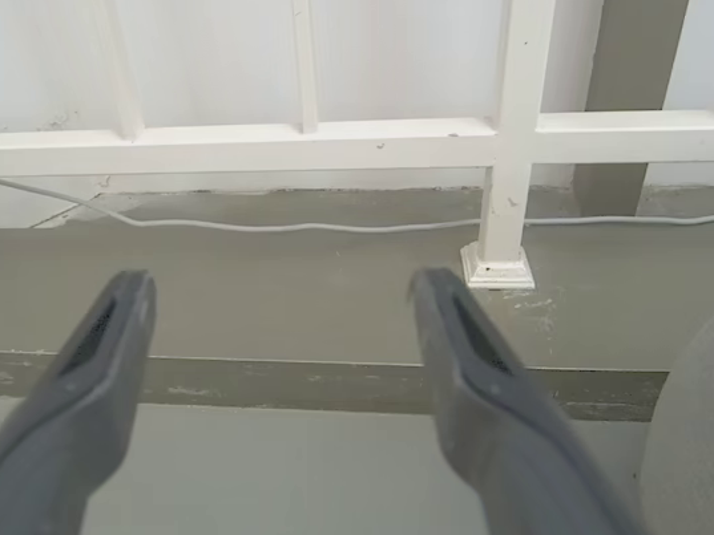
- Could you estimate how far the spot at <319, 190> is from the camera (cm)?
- Close to 95.1 centimetres.
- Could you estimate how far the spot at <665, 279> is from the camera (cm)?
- Close to 76.5 centimetres.
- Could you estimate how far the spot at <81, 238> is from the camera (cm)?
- Close to 85.6 centimetres.
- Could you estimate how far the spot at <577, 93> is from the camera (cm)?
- Close to 90.4 centimetres.
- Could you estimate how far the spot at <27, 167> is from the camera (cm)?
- Close to 68.7 centimetres.
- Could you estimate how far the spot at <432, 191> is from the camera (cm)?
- Close to 93.3 centimetres.
